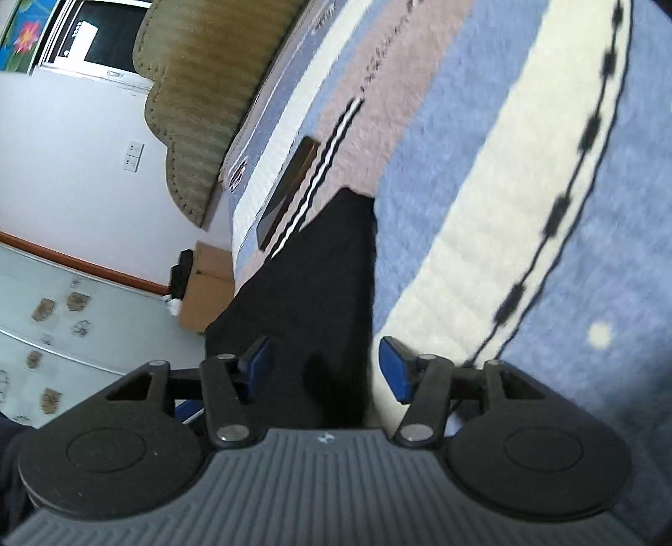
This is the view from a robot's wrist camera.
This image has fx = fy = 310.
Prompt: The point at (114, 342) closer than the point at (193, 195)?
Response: yes

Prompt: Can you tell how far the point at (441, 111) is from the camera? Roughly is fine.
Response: Roughly 0.2 m.

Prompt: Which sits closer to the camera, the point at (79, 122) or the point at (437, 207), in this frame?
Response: It's the point at (437, 207).

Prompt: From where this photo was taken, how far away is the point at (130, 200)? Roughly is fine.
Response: Its depth is about 1.6 m.

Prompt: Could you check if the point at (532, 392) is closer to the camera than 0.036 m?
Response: no

